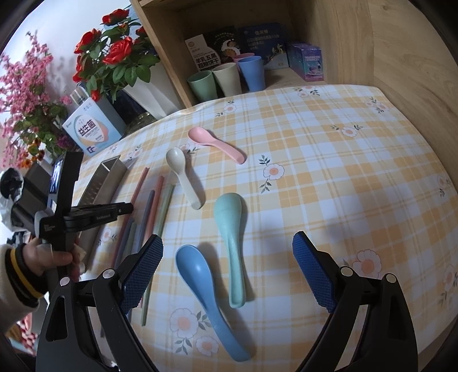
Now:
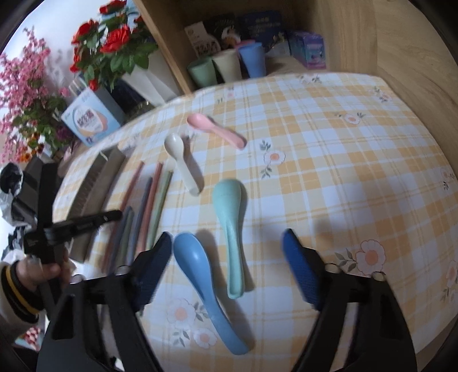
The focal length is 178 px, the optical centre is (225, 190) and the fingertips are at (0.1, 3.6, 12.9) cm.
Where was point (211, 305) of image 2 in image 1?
[213, 314]
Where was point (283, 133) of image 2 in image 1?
[282, 148]
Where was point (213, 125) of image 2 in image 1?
[213, 139]
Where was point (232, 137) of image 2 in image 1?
[232, 151]
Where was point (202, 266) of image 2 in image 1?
[205, 277]
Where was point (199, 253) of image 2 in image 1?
[201, 265]
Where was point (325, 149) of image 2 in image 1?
[323, 163]
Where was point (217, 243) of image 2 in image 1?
[219, 256]
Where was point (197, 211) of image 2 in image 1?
[199, 225]
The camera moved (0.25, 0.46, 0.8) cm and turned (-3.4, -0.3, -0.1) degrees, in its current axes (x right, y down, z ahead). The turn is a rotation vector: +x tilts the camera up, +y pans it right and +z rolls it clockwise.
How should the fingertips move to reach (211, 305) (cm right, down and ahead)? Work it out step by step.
Match in image 1: (213, 314)
Lens distortion: too large to triangulate
Depth by eye ~ 14.1 cm
Right of the camera ~ -1.4 cm
Down from the camera ~ 10.8 cm
Offset = (right, down, depth) - fingertips = (-1.4, 10.8, 14.1) - (0.1, 3.6, 12.9) = (-1.5, 7.2, 1.2) cm
Would closing now pinch that exact spot? no
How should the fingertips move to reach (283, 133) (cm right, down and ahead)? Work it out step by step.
Match in image 1: (282, 148)
Lens distortion: small
With the camera's turn undone = (282, 148) rotated by (3.4, 0.3, 0.1) degrees = (284, 137)
Shift in y = 137 - 133 = 4 px, too small to triangulate
Depth by eye ~ 25.2 cm
Right of the camera ~ 8.9 cm
Down from the camera ~ -8.7 cm
Offset = (right, down, depth) - fingertips = (8.9, -8.7, 25.2) - (0.1, 3.6, 12.9) = (8.8, -12.3, 12.3) cm
Would closing now pinch that exact spot? no
